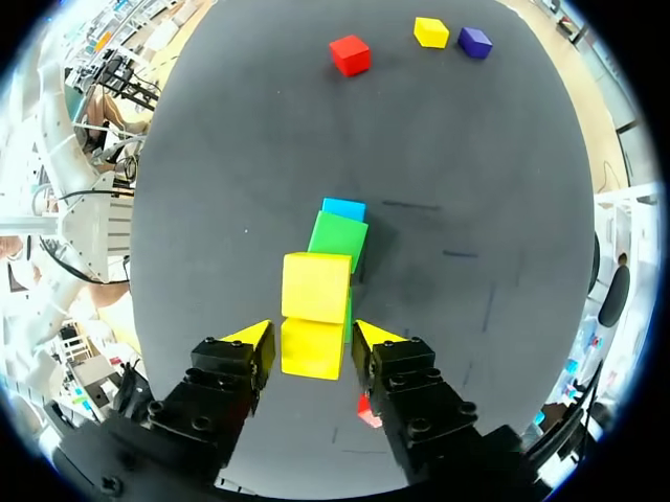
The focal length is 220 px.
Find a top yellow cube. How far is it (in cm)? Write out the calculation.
Location: (315, 281)
Opposite edges: (312, 320), (318, 253)
Size in the image = sqrt((318 - 312)**2 + (320 - 253)**2) = 67 px
Real size ~ 3.1 cm
Distance = focal length * real size / size in the image = 220 * 3.1 / 67 = 10.2 cm
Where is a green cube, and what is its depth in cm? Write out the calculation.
Location: (336, 234)
Opposite edges: (312, 234), (362, 248)
Size in the image = sqrt((362 - 312)**2 + (248 - 234)**2) = 52 px
Real size ~ 2.9 cm
Distance = focal length * real size / size in the image = 220 * 2.9 / 52 = 12.3 cm
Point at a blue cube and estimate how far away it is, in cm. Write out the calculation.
Location: (350, 209)
Opposite edges: (323, 205), (364, 212)
Size in the image = sqrt((364 - 323)**2 + (212 - 205)**2) = 42 px
Real size ~ 2.9 cm
Distance = focal length * real size / size in the image = 220 * 2.9 / 42 = 15.2 cm
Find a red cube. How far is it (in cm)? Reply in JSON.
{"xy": [359, 60], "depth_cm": 15.4}
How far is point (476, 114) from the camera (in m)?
0.151
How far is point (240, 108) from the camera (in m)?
0.199
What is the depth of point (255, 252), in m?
0.199
